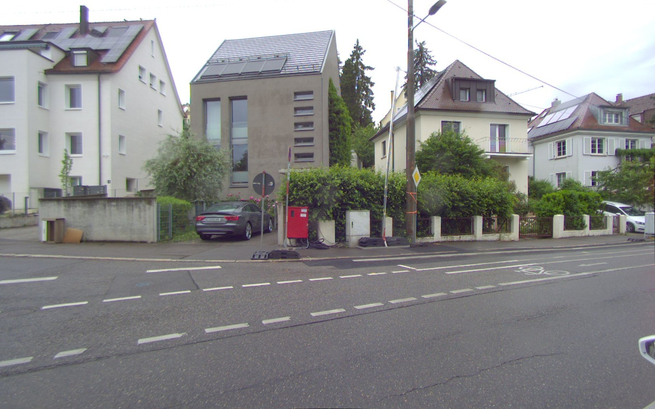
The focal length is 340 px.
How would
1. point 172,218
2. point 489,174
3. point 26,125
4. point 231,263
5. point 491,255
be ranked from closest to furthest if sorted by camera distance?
point 231,263 < point 491,255 < point 172,218 < point 489,174 < point 26,125

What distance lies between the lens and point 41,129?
21.8 m

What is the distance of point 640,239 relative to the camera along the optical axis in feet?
52.7

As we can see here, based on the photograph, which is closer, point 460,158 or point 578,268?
point 578,268

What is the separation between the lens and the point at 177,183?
14.9 metres

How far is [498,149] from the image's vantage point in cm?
2381

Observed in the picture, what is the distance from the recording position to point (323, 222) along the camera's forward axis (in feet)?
36.9

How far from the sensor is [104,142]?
21798mm

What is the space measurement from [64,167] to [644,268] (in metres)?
26.5

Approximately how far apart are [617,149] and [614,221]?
1630cm

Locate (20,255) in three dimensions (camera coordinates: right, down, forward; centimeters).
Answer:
(-758, 114, 823)

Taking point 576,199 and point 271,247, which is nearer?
point 271,247

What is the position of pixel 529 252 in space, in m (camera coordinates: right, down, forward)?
(6.51, 1.43, 10.93)

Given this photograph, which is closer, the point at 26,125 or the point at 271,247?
the point at 271,247

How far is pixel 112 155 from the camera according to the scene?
874 inches

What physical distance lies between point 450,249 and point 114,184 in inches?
853

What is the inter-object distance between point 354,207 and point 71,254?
8.12 meters

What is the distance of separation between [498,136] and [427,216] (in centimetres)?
1401

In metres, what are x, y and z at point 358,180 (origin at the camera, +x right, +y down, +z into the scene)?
(0.97, -0.89, 11.69)

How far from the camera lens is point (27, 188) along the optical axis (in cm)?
2056

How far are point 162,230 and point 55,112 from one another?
1648 cm

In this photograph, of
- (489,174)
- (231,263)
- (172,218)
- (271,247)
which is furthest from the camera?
(489,174)

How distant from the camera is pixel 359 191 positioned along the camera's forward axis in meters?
11.9
